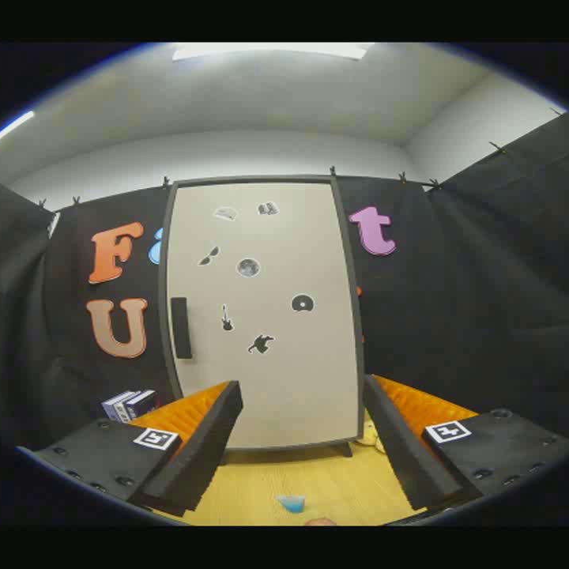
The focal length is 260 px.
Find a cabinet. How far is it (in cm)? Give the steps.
Pixel: (263, 316)
Edges: (168, 319), (357, 307)
Apparent size = √((357 - 168)² + (319 - 307)²) = 189 px
Actual size ≈ 38.8 cm
Depth = focal length × actual size / apparent size = 260 × 38.8 / 189 = 53.4 cm
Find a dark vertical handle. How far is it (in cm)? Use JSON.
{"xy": [180, 327], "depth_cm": 46.8}
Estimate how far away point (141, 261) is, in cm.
92.7
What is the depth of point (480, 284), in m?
0.981
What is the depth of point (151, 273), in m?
0.926
